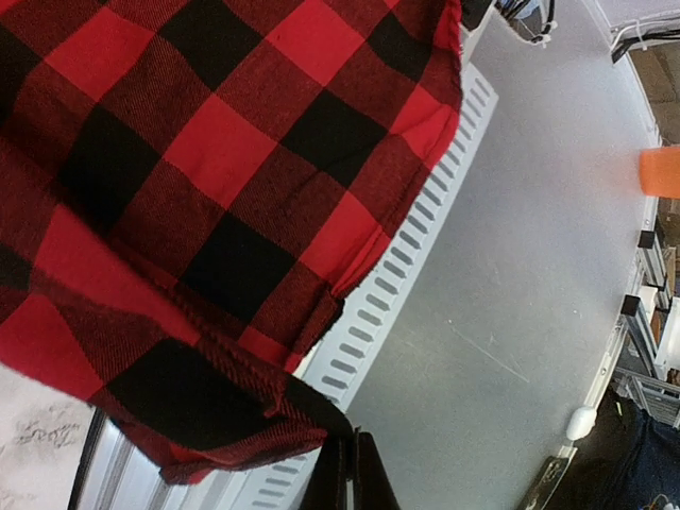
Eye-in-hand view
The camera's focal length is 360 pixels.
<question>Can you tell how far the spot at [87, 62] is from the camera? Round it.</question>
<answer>11 cm</answer>
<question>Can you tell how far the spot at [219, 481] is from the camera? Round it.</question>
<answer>17 cm</answer>
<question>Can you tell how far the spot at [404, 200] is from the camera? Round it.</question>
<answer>18 cm</answer>
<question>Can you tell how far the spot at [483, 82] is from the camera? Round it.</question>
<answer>22 cm</answer>
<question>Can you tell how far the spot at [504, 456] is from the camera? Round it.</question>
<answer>30 cm</answer>
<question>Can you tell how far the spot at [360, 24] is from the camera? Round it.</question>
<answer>17 cm</answer>
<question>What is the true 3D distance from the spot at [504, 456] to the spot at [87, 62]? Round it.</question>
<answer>43 cm</answer>
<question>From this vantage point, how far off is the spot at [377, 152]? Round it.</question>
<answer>17 cm</answer>
